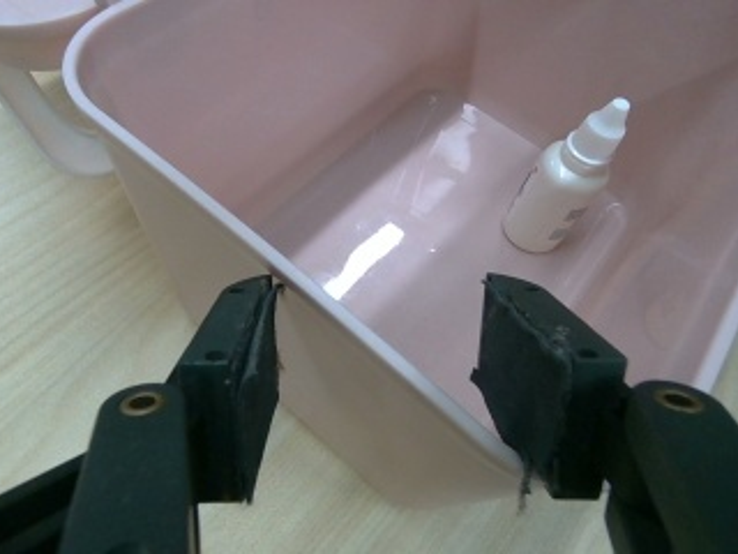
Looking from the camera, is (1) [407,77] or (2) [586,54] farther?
(1) [407,77]

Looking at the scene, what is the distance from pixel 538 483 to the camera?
79 mm

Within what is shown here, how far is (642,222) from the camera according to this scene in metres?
0.270

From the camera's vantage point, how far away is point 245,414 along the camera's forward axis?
0.071m

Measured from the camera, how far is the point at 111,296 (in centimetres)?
21.9

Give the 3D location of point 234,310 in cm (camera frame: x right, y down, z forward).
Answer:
(-2.3, 0.6, 8.3)

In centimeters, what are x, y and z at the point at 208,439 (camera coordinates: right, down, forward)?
(-2.2, 2.3, 6.9)

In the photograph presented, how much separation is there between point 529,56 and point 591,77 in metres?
0.034

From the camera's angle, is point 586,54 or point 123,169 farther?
point 586,54

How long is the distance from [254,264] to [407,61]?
21.7 centimetres

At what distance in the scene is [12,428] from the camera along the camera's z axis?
187 millimetres

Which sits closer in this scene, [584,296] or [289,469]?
[289,469]

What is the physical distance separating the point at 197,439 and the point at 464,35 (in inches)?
10.71

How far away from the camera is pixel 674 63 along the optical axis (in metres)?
0.226

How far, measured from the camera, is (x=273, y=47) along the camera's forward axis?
0.608 feet

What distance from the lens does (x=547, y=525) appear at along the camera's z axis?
0.200m

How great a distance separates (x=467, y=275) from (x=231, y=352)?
7.60 inches

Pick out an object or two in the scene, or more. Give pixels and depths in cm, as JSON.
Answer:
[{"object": "bottle", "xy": [556, 183], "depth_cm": 22.2}]
